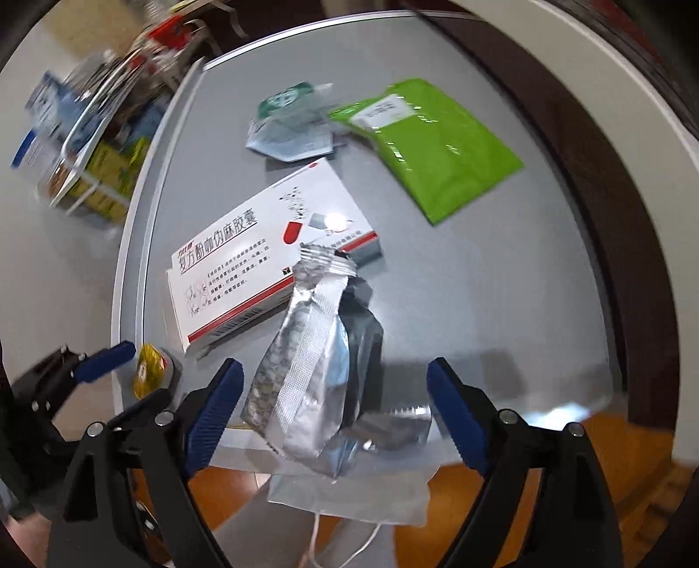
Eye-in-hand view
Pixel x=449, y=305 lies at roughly fourteen centimetres from the camera.
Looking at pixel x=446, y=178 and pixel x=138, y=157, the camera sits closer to pixel x=446, y=178.
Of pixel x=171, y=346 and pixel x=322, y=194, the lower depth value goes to pixel x=322, y=194.
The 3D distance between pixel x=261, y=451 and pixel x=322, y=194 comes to fifteen centimetres.
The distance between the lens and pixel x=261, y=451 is thirteen centimetres.
